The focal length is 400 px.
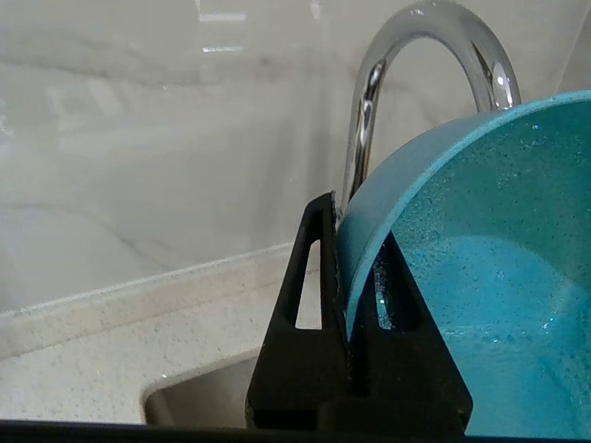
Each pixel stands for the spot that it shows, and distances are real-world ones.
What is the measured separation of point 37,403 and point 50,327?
0.273 ft

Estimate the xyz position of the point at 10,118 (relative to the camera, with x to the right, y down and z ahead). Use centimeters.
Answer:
(-23.3, -8.4, 32.9)

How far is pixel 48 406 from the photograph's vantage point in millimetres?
375

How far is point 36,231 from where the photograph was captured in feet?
1.29

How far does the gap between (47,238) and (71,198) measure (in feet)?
0.17

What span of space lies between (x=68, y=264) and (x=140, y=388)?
0.497 ft

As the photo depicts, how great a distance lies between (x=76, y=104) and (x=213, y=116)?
0.389 ft

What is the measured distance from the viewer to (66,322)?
437 mm

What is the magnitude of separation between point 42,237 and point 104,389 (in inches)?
6.36

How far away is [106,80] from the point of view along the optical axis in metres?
0.34

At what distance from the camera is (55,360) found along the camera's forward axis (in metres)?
0.42

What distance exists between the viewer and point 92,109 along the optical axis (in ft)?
1.15

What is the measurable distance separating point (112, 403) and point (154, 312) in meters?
0.11

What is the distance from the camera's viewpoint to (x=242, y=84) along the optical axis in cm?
38.9

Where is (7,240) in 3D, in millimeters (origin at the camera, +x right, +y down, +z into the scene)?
(-277, 19, 386)

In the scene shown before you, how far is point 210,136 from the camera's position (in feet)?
1.33

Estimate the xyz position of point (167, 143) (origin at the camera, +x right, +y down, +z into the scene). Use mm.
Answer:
(-124, -76, 394)

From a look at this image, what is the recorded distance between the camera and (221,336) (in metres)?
0.44
